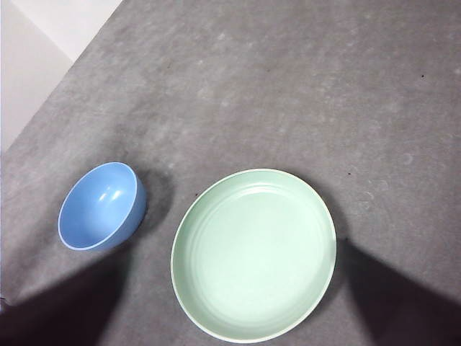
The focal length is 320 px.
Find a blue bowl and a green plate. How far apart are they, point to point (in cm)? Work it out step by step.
Blue bowl: at (103, 209), depth ≈ 50.8 cm
Green plate: at (253, 254), depth ≈ 38.4 cm
Difference in the image plane ≈ 23.1 cm
Depth difference = 50.8 − 38.4 = 12.4 cm
Straight-line distance = √(difference in the image plane² + depth difference²) = √(23.1² + 12.4²) = 26.2 cm
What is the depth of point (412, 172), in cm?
36.5
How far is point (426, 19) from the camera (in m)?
0.463
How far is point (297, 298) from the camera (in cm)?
33.8
